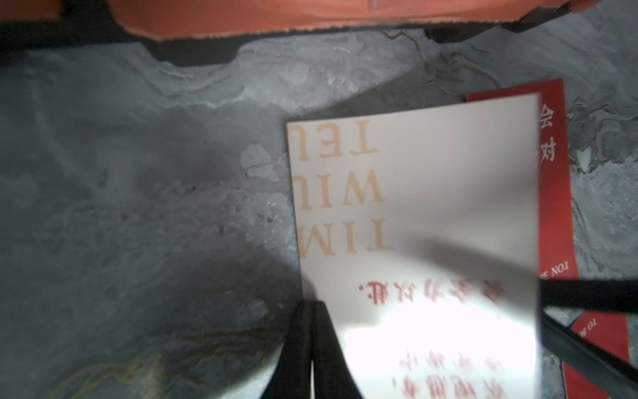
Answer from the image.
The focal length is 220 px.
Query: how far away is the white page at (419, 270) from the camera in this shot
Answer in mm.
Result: 94
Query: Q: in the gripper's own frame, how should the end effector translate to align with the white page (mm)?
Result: right by 44, up by 17
